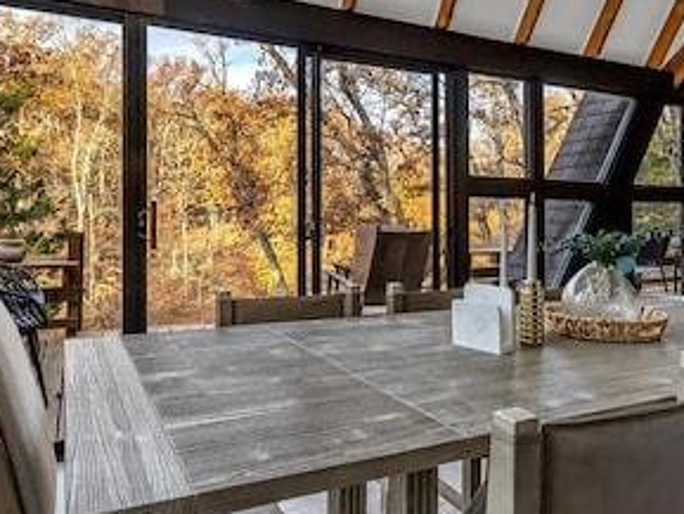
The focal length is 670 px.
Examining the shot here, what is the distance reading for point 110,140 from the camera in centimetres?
366

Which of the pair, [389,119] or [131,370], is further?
[389,119]

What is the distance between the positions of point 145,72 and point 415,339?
94.0 inches

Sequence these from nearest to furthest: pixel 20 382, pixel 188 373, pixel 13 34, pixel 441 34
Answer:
pixel 20 382
pixel 188 373
pixel 13 34
pixel 441 34

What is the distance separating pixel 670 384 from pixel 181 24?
3.13m

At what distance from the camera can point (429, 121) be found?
4.49 m

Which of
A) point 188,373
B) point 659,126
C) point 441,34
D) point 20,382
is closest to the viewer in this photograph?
point 20,382

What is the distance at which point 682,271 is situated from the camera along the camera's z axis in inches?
220

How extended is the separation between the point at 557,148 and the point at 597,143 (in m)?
0.49

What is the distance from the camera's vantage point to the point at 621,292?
1.98 meters

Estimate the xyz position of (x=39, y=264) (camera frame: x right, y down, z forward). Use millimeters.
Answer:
(-1613, 34, 3689)

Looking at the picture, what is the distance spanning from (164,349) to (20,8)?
2436mm

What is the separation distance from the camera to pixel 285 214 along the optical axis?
13.1ft

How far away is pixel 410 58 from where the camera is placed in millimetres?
4246

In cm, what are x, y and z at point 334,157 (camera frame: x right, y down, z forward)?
(-3, -62, 413)

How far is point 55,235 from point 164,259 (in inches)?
24.0

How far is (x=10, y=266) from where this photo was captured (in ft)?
11.4

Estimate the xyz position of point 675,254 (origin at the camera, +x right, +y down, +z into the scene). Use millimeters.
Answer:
(2862, -22, 5535)

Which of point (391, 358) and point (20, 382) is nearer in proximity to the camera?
point (20, 382)

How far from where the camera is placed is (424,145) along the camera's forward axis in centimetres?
450

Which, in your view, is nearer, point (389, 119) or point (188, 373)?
point (188, 373)

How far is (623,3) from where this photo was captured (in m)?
4.68

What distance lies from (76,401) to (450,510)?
1.79 meters
